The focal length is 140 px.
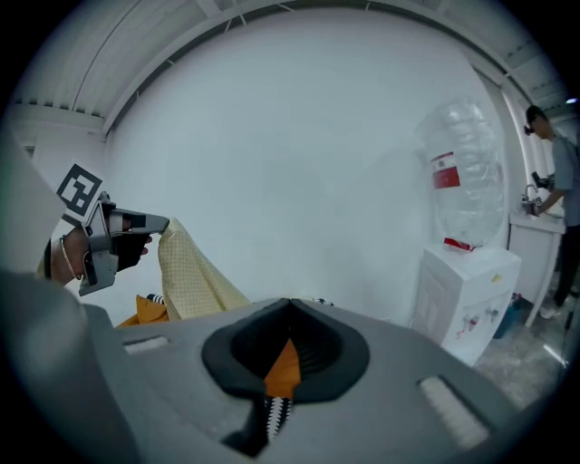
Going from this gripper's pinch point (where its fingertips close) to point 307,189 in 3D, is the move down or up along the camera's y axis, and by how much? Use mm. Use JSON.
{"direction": "up", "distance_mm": 222}

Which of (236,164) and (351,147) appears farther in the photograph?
(236,164)

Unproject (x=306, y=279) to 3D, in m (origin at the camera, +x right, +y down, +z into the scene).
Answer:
(0.071, 0.220, 0.605)

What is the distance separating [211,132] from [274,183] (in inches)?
17.97

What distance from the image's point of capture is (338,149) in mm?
490

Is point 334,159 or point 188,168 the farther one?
point 188,168

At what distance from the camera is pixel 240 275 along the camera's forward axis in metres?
0.658

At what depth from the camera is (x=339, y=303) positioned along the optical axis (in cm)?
60.1

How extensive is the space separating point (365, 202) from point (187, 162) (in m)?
0.924

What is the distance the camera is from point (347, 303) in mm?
595

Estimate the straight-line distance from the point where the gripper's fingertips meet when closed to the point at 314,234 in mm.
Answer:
473

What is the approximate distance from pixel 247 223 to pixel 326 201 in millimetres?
356

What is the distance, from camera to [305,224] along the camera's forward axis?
565 millimetres

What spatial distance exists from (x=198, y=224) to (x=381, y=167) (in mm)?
920

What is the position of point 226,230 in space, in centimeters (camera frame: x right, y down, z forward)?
(-31.7, -0.5, 62.9)

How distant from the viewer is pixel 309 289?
0.612 metres

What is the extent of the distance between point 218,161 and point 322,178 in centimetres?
49.3

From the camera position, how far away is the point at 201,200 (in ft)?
2.051

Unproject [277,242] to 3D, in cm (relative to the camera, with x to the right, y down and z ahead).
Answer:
(-5.9, 4.8, 59.7)

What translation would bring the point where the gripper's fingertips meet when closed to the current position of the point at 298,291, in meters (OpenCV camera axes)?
(0.042, 0.232, 0.514)

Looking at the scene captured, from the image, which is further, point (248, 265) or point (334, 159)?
point (248, 265)

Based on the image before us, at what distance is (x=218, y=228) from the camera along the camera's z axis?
634mm

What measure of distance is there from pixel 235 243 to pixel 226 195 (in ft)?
0.765

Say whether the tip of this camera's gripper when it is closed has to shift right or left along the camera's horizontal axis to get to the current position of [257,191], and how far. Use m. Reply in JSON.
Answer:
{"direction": "left", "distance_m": 0.138}

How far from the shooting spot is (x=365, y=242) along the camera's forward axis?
1.763 feet
